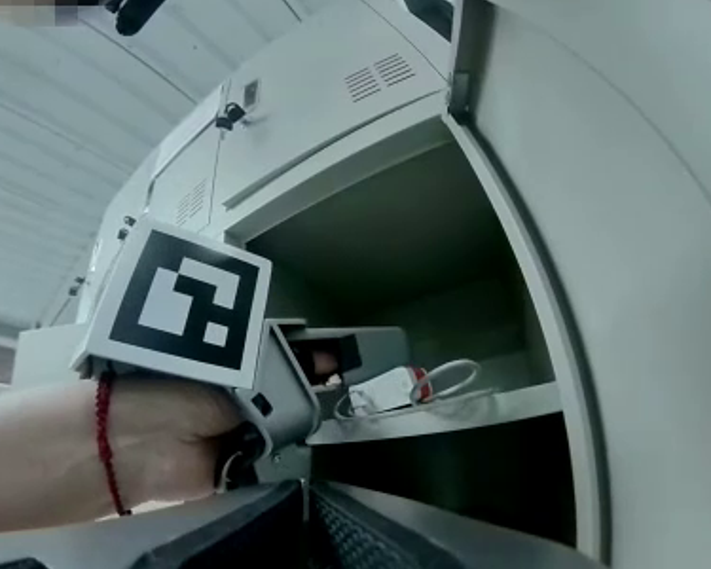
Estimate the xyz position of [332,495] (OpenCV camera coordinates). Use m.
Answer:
(-0.006, 0.075, 0.085)

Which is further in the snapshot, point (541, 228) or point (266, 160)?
point (266, 160)

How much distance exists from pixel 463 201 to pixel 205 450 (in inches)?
14.41

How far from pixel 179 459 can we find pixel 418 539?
9.6cm

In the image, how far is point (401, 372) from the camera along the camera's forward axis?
21.6cm

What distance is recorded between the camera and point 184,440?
9.2 cm

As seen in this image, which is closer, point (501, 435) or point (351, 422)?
point (351, 422)

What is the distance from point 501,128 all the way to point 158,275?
0.22 metres

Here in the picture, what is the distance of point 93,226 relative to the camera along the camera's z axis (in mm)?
1856

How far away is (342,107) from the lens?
0.28m

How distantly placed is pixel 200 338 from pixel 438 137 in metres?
0.25

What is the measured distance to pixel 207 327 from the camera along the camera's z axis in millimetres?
101

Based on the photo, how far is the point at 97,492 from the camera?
6.5cm

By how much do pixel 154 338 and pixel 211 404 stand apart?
0.116 feet

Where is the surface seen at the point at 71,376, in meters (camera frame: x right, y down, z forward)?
(-0.480, 0.139, 0.325)

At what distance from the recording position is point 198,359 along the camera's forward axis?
0.09 metres

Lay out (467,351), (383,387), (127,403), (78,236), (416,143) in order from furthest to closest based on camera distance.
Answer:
(78,236)
(467,351)
(416,143)
(383,387)
(127,403)

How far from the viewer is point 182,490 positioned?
89 mm

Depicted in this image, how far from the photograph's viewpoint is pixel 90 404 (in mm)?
75

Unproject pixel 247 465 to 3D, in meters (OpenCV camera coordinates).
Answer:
(-0.048, 0.082, 0.108)

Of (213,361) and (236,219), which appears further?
(236,219)

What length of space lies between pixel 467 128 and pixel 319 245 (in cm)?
22.5

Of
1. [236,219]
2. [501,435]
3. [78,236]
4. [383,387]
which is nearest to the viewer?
[383,387]
